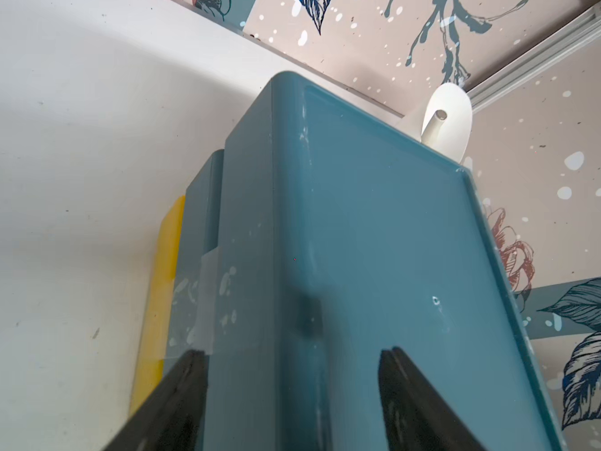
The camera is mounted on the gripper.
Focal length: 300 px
Q: How far in the gripper's pointing direction does the yellow strip at (145, 375) lie beyond the fingertips? I need it in centimeters. Reply in plain English.
A: The approach depth from the fingertips to the yellow strip at (145, 375) is about 7.9 cm.
Q: In the tool frame, what's the up-or-down component of the offset to the yellow strip at (145, 375) from the tool axis? I need it in centimeters. Reply in plain English.
A: In the end effector frame, the vertical misalignment between the approach axis and the yellow strip at (145, 375) is 12.8 cm down.
Q: Which direction, left or right, aligns the end effector with the yellow strip at (145, 375)? Reply in plain English.
A: In the photo, the yellow strip at (145, 375) is found to the left of the gripper.
